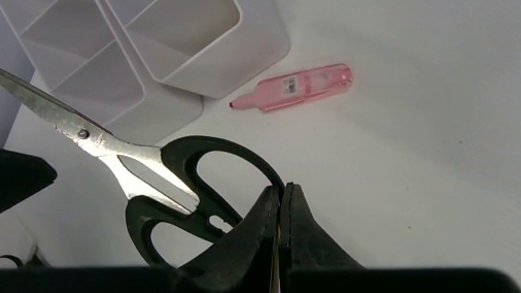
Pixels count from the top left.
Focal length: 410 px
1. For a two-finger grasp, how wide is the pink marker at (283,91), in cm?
The pink marker at (283,91) is approximately 2.5 cm in width.
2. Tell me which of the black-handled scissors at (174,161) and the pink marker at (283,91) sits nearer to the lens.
Depth-wise, of the black-handled scissors at (174,161) and the pink marker at (283,91), the nearer is the black-handled scissors.
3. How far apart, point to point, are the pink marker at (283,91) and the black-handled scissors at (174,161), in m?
The distance of the pink marker at (283,91) from the black-handled scissors at (174,161) is about 0.194 m.
